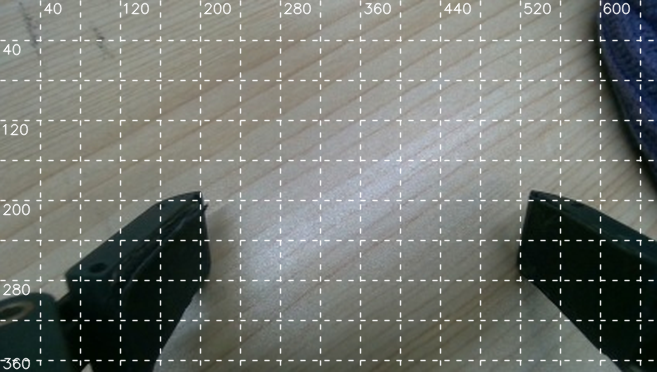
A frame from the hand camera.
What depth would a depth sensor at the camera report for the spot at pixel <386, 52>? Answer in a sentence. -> In camera coordinates, the spot at pixel <386, 52> has a depth of 0.120 meters.
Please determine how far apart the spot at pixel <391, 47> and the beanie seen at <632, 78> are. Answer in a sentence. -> The distance from the spot at pixel <391, 47> to the beanie seen at <632, 78> is 0.076 meters.
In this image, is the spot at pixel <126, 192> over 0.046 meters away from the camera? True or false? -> True
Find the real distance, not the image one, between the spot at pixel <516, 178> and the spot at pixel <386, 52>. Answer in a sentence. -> The segment joining the spot at pixel <516, 178> and the spot at pixel <386, 52> has a length of 0.061 meters.
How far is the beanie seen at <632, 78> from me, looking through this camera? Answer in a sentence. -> By my estimate, the beanie seen at <632, 78> is 0.106 meters from the camera.
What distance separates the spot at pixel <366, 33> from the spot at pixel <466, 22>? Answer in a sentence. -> The spot at pixel <366, 33> and the spot at pixel <466, 22> sit about 0.038 meters from each other.
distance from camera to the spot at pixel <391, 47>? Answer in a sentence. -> The distance from the camera to the spot at pixel <391, 47> comes out to 0.121 meters.
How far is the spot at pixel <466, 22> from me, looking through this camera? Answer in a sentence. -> The spot at pixel <466, 22> has a depth from the camera of 0.124 meters.
